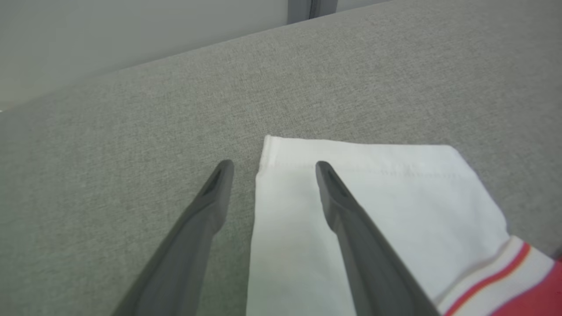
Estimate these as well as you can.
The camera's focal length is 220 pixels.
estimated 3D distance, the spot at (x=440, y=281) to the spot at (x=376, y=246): 2.8in
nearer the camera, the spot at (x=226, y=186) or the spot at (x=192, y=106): The spot at (x=226, y=186)
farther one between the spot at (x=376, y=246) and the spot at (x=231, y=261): The spot at (x=231, y=261)
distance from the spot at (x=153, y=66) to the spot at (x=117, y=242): 5.3in
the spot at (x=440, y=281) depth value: 3.9in
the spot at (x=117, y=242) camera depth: 4.7in
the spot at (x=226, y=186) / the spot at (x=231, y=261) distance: 2.0in
